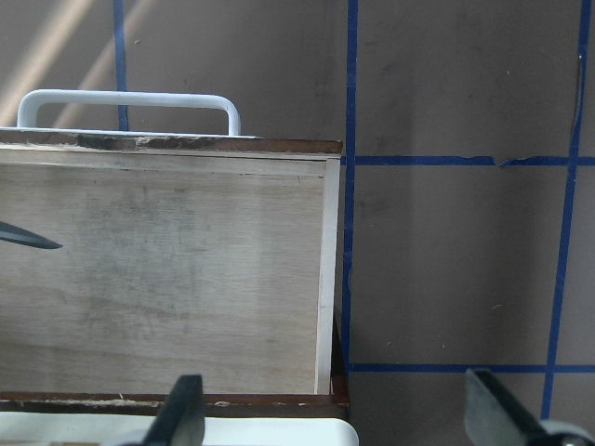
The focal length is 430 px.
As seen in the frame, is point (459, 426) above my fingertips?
no
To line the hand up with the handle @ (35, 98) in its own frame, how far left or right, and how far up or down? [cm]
21 cm to the left / 13 cm up
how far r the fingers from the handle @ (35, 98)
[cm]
30 cm
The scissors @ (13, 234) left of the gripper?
yes
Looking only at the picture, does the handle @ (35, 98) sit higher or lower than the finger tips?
higher
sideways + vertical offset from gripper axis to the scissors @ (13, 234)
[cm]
21 cm to the left / 4 cm up
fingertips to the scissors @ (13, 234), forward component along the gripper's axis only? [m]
0.13 m
